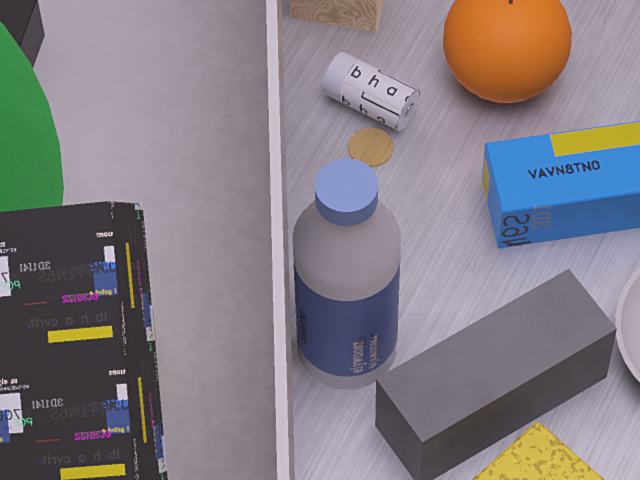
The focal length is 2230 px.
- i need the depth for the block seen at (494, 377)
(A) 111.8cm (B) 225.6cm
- A
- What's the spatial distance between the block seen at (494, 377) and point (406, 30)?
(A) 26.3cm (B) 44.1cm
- A
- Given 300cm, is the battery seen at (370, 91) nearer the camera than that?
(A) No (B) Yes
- B
